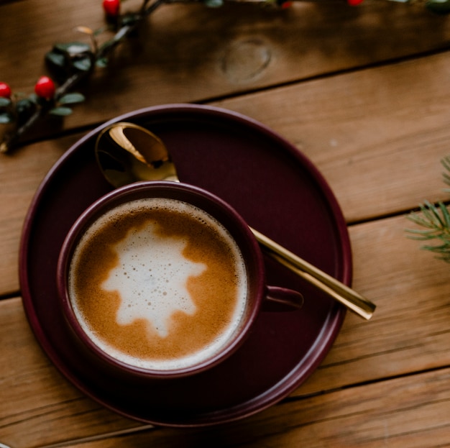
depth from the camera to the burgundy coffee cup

41.9 cm.

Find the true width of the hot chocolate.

7.9 cm.

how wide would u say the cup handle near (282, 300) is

1.0 cm.

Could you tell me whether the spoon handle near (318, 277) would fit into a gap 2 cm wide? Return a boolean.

True

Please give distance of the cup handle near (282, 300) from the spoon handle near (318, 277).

3.2 cm.

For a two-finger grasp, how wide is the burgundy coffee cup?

8.7 cm.

